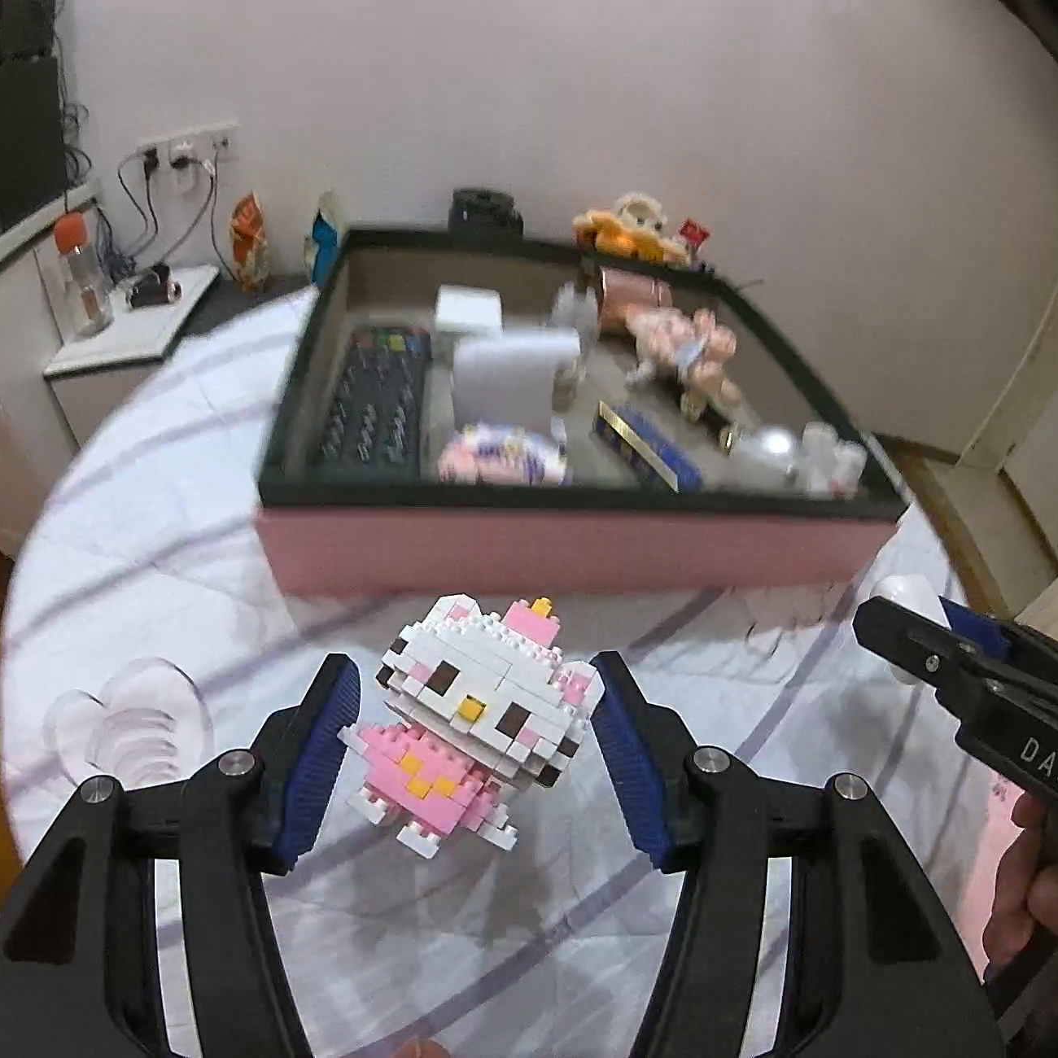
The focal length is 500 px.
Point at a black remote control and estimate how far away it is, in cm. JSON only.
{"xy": [369, 435], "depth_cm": 20.3}
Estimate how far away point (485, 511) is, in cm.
14.8
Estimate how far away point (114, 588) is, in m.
0.16
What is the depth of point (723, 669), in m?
0.17
